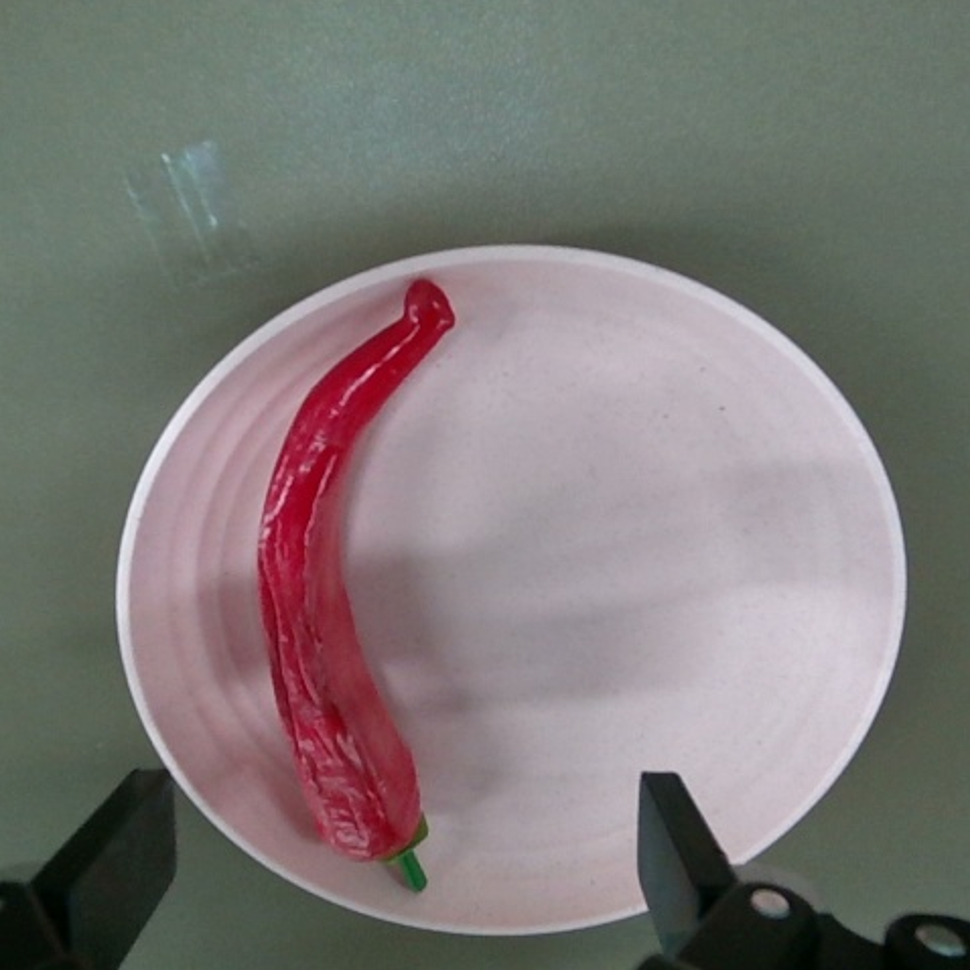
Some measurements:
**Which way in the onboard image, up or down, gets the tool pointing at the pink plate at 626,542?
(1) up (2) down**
(1)

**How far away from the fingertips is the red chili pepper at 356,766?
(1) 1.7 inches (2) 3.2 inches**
(1)

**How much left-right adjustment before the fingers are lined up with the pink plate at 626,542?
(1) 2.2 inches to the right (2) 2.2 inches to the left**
(1)

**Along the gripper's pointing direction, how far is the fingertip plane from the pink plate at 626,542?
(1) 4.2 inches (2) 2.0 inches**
(2)

